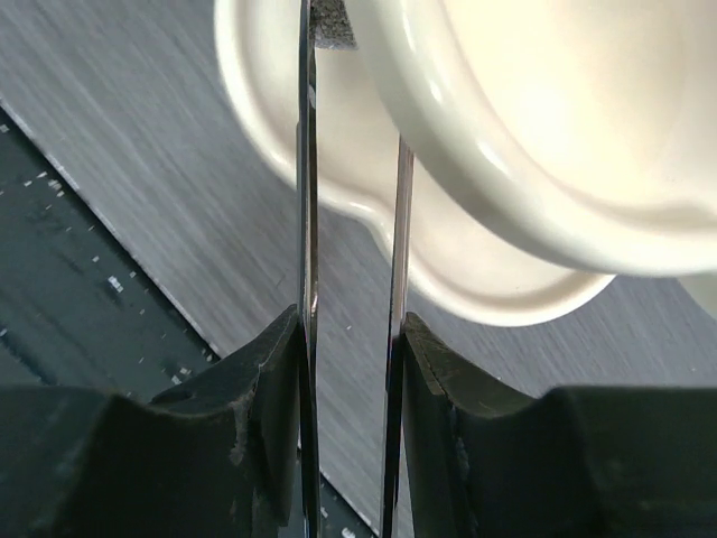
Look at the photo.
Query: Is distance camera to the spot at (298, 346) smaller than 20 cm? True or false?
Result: true
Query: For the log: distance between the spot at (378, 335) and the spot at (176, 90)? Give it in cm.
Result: 15.0 cm
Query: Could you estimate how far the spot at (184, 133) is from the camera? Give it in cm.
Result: 19.6 cm
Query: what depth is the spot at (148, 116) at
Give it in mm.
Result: 192 mm
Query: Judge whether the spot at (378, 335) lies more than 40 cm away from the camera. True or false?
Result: false
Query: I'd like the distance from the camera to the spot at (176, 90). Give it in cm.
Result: 19.3 cm
